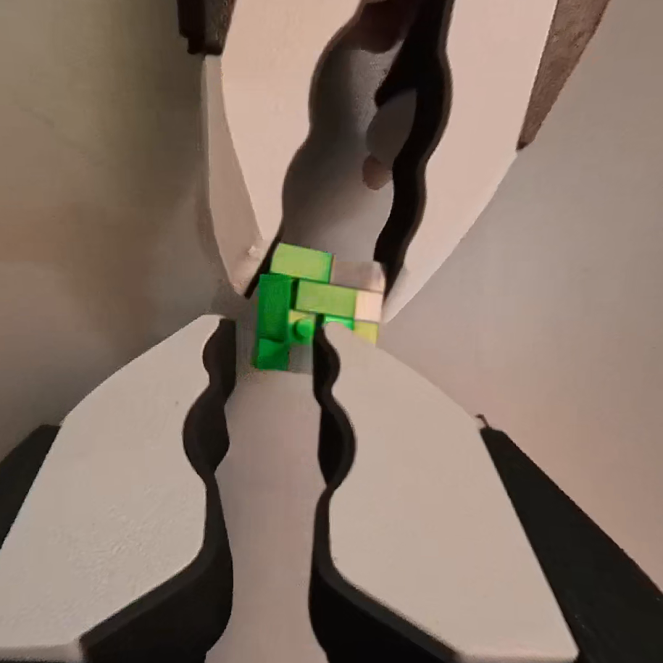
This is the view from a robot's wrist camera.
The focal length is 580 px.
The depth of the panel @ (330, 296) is 154 millimeters.
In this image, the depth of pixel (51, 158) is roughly 188 millimeters.
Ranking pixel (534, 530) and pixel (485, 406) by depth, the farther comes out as pixel (485, 406).
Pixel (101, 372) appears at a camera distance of 182 millimeters.
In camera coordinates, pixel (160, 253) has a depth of 195 millimeters.
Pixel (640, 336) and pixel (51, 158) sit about 234 millimeters from each other.
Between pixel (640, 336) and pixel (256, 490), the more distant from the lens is pixel (640, 336).
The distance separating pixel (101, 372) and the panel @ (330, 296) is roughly 83 millimeters.
